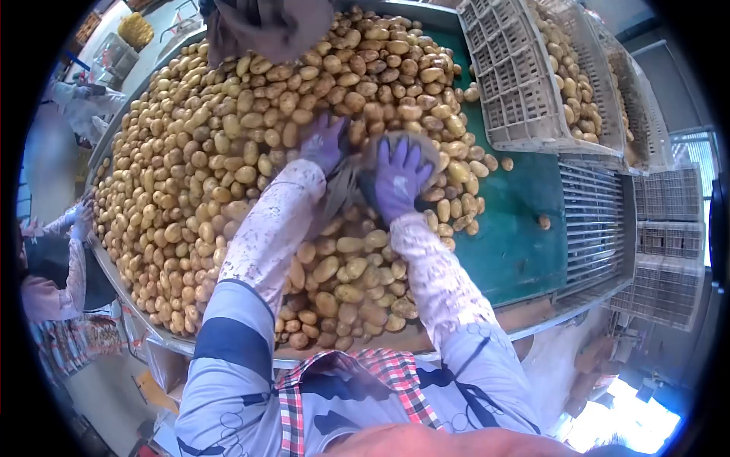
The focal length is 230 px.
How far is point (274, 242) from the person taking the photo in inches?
10.91

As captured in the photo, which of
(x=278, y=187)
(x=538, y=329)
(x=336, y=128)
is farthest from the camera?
(x=538, y=329)

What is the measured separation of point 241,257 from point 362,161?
29.2 cm

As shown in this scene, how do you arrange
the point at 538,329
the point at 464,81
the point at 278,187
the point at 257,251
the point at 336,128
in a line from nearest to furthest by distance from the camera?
the point at 257,251
the point at 278,187
the point at 336,128
the point at 538,329
the point at 464,81

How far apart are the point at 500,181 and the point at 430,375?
1.742 ft

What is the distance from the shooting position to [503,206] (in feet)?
1.842

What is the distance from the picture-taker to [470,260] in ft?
1.804

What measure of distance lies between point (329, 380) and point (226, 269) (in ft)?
0.620

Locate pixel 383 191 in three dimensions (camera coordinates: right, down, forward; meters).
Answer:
(0.021, -0.076, 0.419)

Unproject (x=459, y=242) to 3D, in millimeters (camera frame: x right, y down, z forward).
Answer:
(214, 23, 549)

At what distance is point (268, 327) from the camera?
21.9cm

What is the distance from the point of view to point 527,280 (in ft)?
1.833

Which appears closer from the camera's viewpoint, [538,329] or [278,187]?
[278,187]

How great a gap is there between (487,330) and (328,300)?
1.013 ft

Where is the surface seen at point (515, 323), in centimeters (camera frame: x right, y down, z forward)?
(38.7, 24.4, 51.1)

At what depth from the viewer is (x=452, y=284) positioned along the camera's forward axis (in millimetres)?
332

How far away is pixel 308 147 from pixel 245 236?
0.214m

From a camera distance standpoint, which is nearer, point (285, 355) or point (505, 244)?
point (285, 355)

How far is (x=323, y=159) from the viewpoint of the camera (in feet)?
1.238

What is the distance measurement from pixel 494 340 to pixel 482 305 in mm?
70

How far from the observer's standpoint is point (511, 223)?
56.3 cm

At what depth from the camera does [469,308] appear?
298mm
